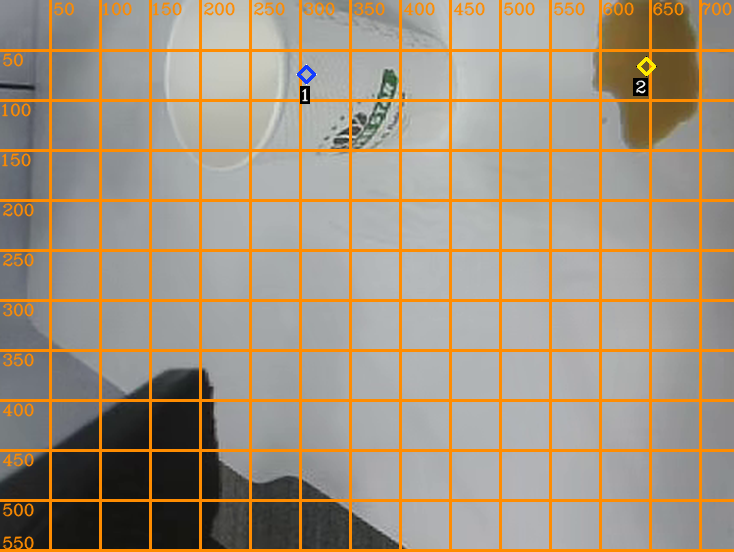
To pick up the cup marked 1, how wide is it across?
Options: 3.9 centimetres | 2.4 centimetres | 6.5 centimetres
6.5 centimetres
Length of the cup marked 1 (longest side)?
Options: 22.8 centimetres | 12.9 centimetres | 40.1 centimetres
12.9 centimetres
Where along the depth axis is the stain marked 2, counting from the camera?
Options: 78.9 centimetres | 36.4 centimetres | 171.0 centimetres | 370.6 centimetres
36.4 centimetres
